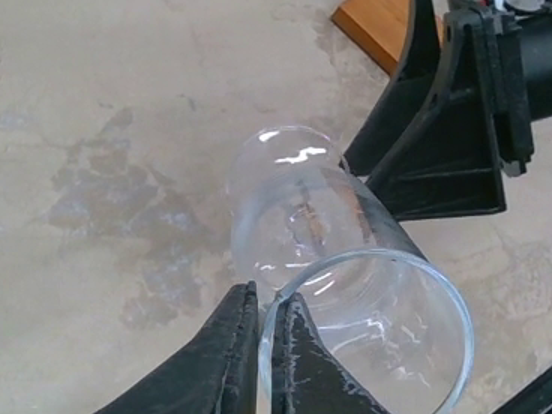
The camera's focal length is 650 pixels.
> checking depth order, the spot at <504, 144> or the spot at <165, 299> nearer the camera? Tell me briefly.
It's the spot at <504, 144>.
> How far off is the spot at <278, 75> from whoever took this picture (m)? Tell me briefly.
0.591 m.
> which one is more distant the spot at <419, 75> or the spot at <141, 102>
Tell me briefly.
The spot at <141, 102> sits farther back.
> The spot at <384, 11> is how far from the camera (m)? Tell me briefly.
That's 0.678 m.
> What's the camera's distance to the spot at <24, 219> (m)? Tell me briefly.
Estimated at 0.424 m.
